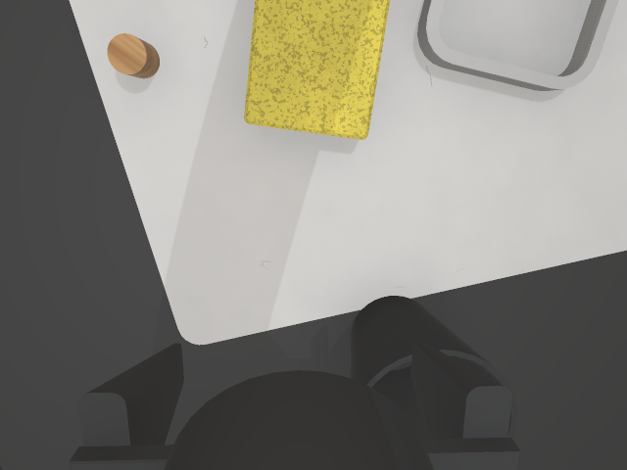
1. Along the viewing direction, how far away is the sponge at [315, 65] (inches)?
Approximately 9.8 inches.
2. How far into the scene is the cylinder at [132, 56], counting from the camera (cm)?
Maybe 24.7 centimetres.
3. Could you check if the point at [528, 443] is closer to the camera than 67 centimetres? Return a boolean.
True
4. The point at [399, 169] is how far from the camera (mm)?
Somewhere near 295 millimetres.
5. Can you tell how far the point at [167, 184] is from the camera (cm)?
29.0 centimetres, roughly.
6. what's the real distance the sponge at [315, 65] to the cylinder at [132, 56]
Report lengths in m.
They're about 0.102 metres apart.
